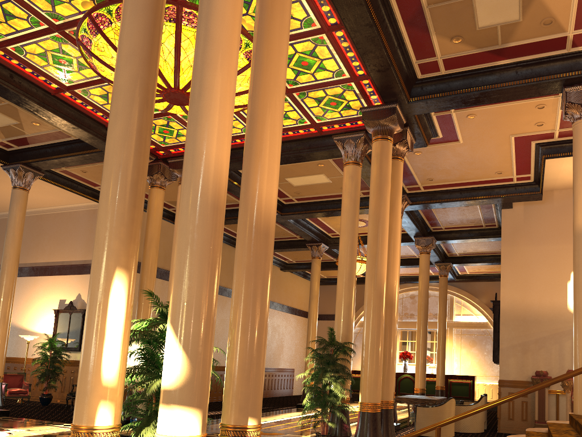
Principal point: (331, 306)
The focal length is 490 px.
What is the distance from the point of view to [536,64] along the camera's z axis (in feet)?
24.6

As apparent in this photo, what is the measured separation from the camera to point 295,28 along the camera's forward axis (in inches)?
276

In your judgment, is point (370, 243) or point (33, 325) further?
point (33, 325)

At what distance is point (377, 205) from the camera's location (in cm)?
829

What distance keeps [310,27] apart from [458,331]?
1918 centimetres

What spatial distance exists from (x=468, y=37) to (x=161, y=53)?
4.37 meters

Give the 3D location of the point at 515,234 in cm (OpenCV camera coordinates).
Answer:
(492, -191, 1315)

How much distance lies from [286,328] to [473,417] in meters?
13.2

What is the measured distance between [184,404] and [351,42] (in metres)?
6.01

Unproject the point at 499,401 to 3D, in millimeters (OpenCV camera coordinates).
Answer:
(1903, 1052, 5491)

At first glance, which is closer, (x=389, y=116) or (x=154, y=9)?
(x=154, y=9)

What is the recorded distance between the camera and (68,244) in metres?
15.9

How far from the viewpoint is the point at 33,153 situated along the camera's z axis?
37.8ft

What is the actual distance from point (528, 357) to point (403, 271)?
11713 mm

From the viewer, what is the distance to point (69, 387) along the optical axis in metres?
15.1

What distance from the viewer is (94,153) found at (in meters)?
10.9

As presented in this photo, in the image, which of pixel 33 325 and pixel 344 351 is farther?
pixel 33 325

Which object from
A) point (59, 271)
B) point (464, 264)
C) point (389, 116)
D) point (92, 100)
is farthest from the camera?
point (464, 264)

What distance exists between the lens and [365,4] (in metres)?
6.09

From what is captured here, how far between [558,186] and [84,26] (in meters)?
11.0

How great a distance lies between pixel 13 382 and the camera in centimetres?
1421

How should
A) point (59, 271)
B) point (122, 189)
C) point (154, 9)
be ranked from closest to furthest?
point (122, 189), point (154, 9), point (59, 271)

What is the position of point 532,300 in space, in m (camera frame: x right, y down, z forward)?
(5.24, -0.17, 12.78)
